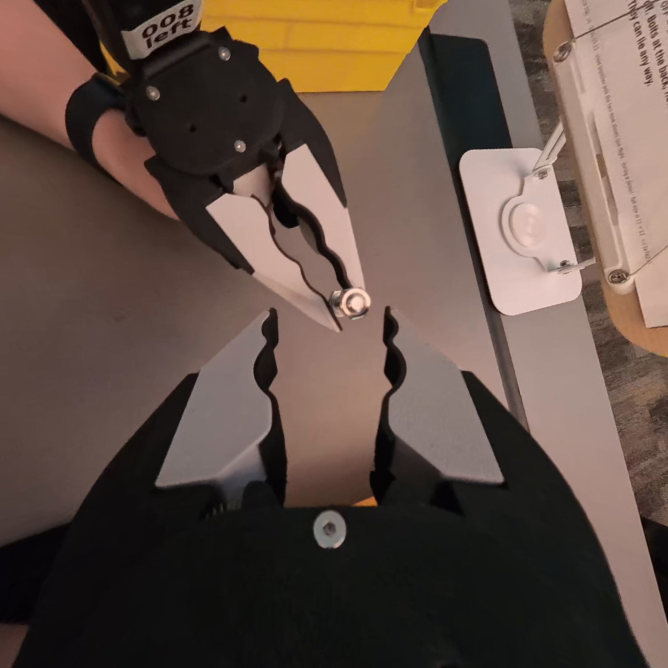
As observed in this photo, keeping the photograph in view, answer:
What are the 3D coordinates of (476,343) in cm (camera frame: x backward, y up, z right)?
(-35.3, -1.2, 18.0)

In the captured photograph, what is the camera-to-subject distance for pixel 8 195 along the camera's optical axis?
0.773 ft

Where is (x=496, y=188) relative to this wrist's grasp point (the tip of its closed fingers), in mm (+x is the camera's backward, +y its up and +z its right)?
(-226, 183, 222)

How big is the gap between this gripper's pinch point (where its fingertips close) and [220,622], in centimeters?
12.6

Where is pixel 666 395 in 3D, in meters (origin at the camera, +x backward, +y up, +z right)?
(-1.523, -0.332, 1.809)

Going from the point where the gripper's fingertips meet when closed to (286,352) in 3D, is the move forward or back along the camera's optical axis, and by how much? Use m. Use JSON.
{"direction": "forward", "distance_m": 0.134}

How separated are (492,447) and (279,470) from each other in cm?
24.2

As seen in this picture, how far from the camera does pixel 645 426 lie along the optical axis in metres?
1.45

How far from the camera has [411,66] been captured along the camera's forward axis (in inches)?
14.28

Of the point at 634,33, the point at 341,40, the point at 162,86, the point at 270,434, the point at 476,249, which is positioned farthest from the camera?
the point at 476,249

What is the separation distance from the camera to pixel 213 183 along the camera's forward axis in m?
0.15

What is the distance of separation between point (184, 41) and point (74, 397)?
0.26m

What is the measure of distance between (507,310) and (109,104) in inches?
17.03

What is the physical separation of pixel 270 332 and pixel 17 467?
266 mm

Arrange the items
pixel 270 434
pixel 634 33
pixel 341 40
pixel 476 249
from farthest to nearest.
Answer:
pixel 476 249, pixel 341 40, pixel 634 33, pixel 270 434

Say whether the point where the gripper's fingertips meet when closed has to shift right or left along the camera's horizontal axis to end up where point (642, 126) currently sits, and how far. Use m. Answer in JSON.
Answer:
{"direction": "right", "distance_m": 0.236}

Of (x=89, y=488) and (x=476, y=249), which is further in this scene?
(x=476, y=249)

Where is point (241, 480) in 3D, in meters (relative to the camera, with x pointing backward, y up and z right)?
(-0.066, -0.035, -0.022)

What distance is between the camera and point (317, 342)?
11.70 inches

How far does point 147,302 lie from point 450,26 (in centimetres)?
53.3

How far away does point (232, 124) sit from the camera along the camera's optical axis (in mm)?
143

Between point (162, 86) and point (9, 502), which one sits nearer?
point (162, 86)

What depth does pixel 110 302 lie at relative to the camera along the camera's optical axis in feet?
0.82

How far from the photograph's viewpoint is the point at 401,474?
0.235ft

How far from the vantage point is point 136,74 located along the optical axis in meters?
0.13

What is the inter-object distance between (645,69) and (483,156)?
7.02 inches

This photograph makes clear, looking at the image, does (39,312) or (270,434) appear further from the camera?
(39,312)
